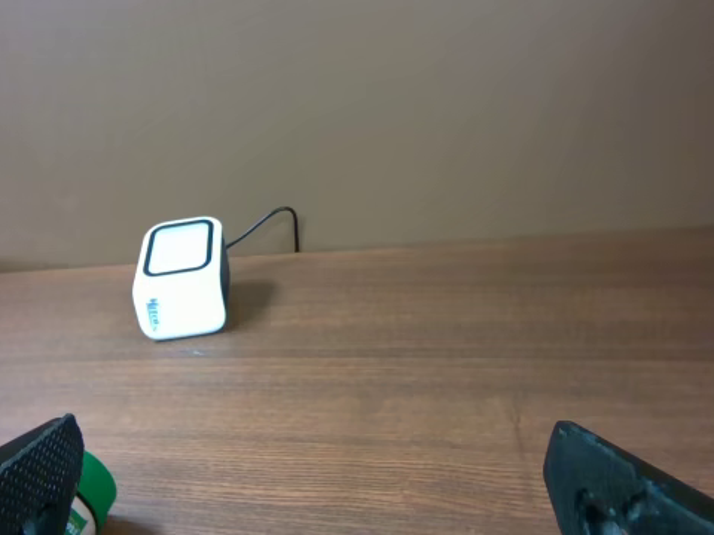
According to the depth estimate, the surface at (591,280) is 50.6 centimeters from the camera.
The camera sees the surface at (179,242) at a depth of 50.1 centimeters.
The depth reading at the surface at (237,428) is 35.7 centimeters.
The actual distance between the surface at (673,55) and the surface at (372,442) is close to 48.1 centimeters.
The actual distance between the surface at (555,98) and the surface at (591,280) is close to 19.6 centimeters.
